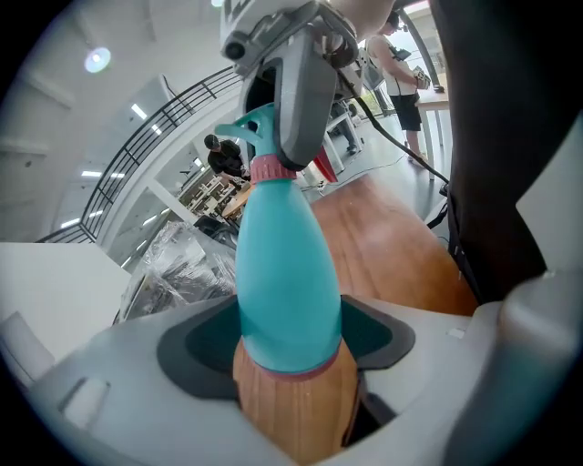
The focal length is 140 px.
From the camera, how far is point (192, 119)? No need to be exact. Don't use digits.
Answer: Two thousand two hundred forty-five millimetres
What is the depth value of point (368, 223)? No need to be exact. Don't use digits.
Answer: Three hundred seventeen millimetres
Okay, how far behind point (288, 166) does point (397, 219) sit? No need to be exact. Don't use digits.
Answer: Two hundred nine millimetres
Distance from camera: which is greater, point (275, 144) or point (189, 299)?
Answer: Point (189, 299)
Along the viewing direction, how far away is point (395, 242)? No need to be exact. Don't use digits.
Answer: Two hundred forty-two millimetres
Tell me how far it is between point (189, 299) and point (368, 223). No need to be exact. Don't use digits.
Answer: Six hundred sixty-nine millimetres
